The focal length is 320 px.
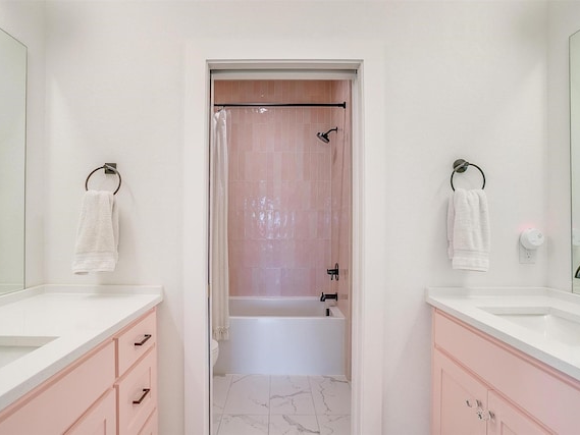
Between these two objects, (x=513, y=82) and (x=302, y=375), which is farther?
(x=302, y=375)

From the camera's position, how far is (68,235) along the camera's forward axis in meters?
1.55

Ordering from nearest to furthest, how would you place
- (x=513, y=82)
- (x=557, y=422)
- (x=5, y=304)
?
(x=557, y=422), (x=5, y=304), (x=513, y=82)

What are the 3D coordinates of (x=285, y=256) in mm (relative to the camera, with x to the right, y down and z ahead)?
(-43, 389, 3264)

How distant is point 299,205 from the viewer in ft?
10.7

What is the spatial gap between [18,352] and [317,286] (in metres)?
2.56

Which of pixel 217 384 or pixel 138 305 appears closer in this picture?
pixel 138 305

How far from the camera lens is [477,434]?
1.22m

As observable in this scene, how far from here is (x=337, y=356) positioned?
2.53 m

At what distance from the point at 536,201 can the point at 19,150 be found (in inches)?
95.1

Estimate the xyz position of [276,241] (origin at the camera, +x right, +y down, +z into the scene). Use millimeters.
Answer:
(-135, 246, 3259)

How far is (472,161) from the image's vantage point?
1606 millimetres

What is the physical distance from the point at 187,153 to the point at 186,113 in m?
0.19

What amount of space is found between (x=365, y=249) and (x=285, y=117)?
2.07 metres

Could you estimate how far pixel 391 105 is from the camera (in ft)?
5.21

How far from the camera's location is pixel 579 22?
1468 millimetres

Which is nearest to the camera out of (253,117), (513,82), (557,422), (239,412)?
(557,422)

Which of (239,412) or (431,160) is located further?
(239,412)

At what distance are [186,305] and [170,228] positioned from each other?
1.22ft

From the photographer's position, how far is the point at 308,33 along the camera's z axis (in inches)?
61.2

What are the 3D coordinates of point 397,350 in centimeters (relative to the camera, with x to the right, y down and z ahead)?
(52, 65, 159)

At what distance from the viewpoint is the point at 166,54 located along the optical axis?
5.10 feet

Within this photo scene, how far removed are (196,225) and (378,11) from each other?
1.35m
